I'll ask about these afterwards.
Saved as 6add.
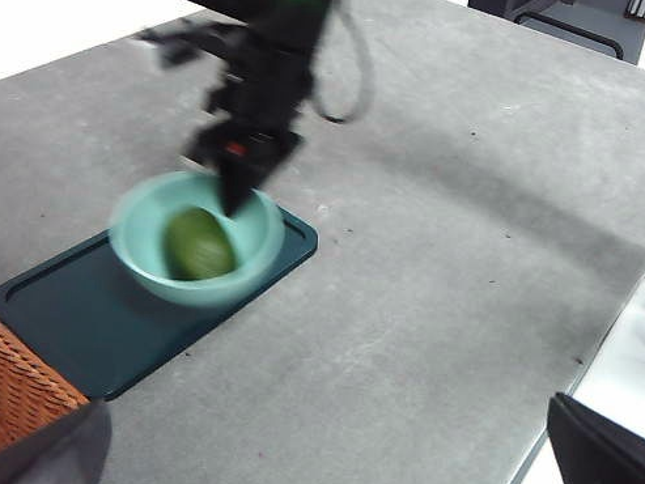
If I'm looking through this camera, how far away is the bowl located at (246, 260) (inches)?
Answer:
21.0
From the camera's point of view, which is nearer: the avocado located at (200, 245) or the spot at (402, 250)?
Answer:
avocado located at (200, 245)
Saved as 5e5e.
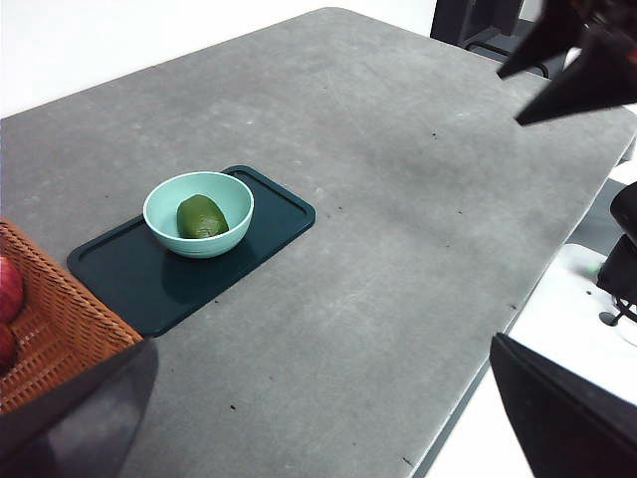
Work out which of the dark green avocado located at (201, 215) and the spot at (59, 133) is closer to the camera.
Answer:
dark green avocado located at (201, 215)
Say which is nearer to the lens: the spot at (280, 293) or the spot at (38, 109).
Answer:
spot at (280, 293)
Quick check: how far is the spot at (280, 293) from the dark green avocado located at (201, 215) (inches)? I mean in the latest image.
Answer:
5.2
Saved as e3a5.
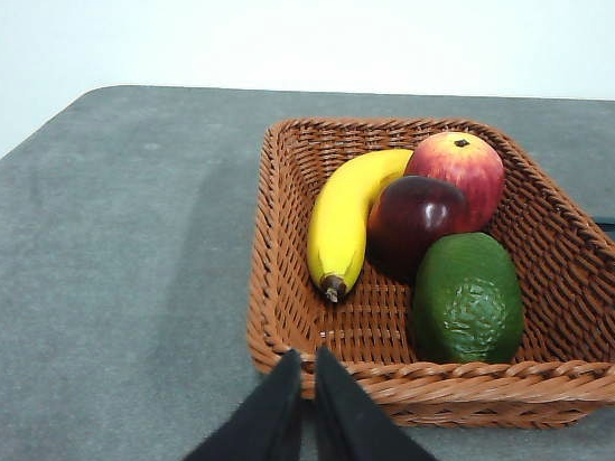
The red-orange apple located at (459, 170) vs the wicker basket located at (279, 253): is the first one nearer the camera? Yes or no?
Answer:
No
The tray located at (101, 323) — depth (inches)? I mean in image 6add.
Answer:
20.0
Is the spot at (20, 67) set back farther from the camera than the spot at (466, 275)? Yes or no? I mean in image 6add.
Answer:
Yes
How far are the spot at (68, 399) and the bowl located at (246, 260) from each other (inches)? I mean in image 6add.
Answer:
7.8
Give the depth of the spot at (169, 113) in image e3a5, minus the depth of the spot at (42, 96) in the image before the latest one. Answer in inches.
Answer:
-5.3
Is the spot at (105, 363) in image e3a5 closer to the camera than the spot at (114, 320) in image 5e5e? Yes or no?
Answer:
Yes
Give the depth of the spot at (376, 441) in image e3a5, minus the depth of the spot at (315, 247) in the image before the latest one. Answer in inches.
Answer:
-19.2
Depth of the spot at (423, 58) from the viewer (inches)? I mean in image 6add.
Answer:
36.6
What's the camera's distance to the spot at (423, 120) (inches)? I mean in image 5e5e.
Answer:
31.6
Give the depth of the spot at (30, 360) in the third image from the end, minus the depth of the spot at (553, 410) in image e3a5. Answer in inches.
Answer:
6.5
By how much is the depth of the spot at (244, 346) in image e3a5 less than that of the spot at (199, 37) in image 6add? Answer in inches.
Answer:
6.9
